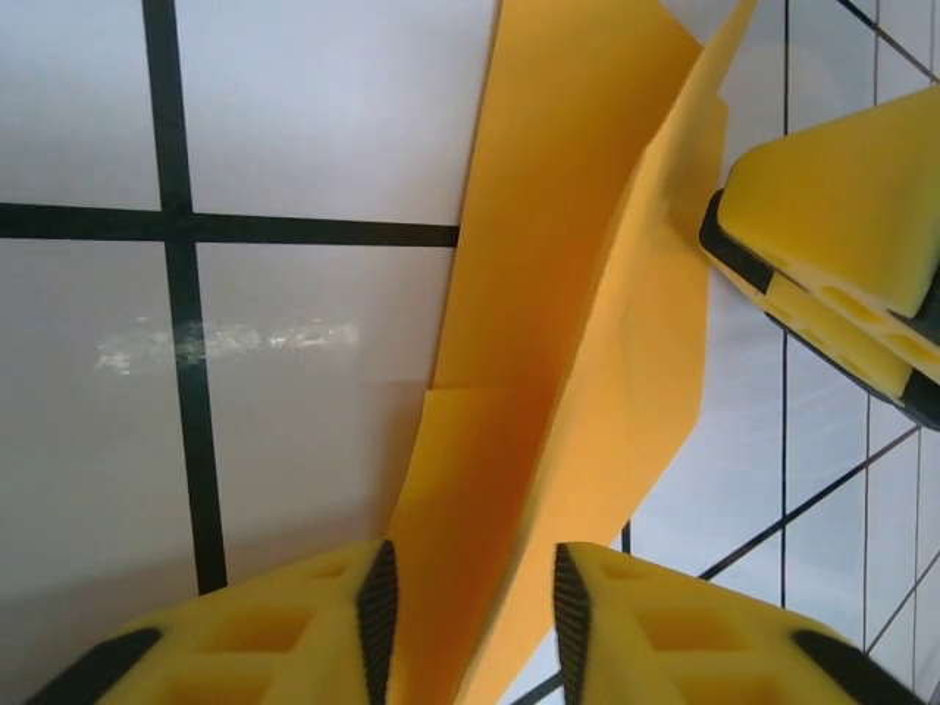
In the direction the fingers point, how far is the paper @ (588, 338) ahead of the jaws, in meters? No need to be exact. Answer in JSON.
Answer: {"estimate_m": 0.04}
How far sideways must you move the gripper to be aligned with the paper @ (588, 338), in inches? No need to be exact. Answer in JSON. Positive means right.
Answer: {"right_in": 1}
